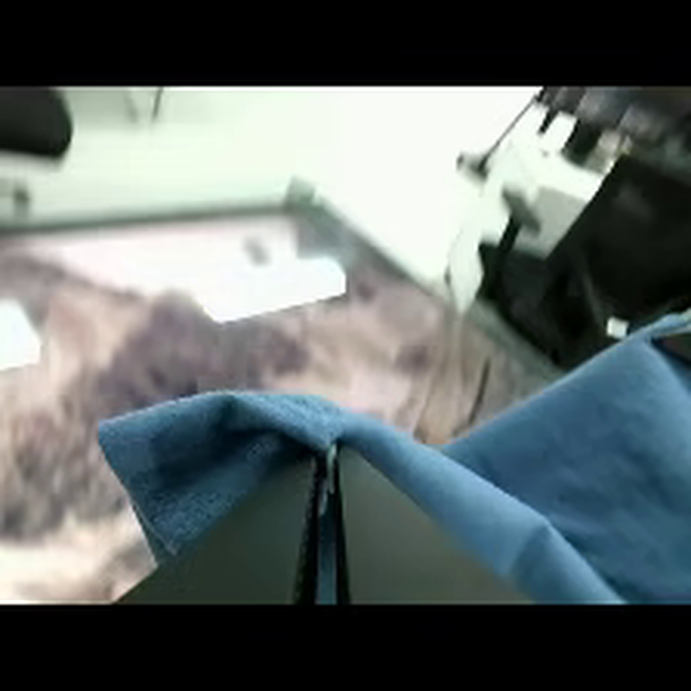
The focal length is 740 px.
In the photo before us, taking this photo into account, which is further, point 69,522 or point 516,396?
point 516,396

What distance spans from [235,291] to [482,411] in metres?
0.392

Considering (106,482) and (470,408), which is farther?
(470,408)

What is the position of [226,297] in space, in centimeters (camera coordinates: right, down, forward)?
(-13.4, -8.4, 104.5)

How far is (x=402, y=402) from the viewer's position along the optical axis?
1.008 metres

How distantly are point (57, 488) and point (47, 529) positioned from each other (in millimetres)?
49

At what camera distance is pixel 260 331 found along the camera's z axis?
102.0cm

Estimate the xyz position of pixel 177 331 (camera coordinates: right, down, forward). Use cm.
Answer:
(-18.6, -3.3, 95.3)

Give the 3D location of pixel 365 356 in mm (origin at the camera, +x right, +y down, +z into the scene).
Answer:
(62, -1, 1064)

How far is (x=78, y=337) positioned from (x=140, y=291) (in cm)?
13.6

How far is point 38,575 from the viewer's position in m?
0.623

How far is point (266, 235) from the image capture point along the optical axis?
1.211m

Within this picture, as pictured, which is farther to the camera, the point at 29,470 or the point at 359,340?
the point at 359,340

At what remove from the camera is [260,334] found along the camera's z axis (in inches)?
39.92

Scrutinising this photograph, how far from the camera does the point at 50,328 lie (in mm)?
871

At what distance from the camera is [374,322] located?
1142 mm

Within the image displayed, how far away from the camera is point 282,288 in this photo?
1111mm

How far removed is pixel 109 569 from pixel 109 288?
0.430 m

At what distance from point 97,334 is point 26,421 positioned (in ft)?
0.577

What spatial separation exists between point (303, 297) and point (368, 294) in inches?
4.96

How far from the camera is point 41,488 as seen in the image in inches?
27.48
